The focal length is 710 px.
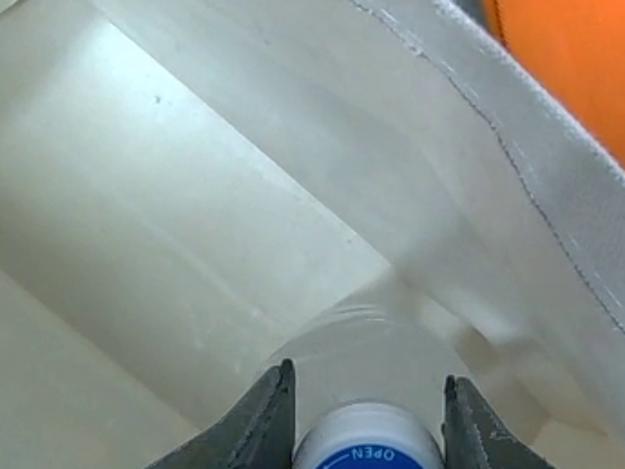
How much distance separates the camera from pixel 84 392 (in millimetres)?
311

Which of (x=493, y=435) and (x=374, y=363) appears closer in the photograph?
(x=493, y=435)

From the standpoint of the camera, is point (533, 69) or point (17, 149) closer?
point (533, 69)

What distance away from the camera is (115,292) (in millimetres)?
345

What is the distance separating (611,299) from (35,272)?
0.294 metres

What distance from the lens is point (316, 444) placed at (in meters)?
0.129

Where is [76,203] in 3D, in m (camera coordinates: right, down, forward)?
(-0.108, -0.013, 0.349)

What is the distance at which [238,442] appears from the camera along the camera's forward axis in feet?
0.332

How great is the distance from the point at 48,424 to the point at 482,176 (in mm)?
210

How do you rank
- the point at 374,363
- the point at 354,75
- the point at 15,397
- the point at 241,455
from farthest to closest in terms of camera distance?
the point at 374,363 > the point at 15,397 > the point at 354,75 > the point at 241,455

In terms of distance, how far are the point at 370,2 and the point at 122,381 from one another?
27.3 centimetres

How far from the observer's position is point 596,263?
0.108 metres

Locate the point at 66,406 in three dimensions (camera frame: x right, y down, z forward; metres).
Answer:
(-0.098, 0.069, 0.292)

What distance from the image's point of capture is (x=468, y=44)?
92 mm

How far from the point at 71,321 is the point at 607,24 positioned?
0.909 ft

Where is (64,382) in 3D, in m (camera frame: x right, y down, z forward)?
(-0.103, 0.063, 0.307)

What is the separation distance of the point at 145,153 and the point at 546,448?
235 mm

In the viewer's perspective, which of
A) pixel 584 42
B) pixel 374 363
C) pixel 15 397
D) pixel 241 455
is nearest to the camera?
pixel 241 455

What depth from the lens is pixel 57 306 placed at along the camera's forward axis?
346mm

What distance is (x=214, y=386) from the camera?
34.0cm

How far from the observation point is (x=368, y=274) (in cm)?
34.0

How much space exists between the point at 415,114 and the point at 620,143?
0.668 ft

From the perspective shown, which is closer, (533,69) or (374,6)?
(374,6)
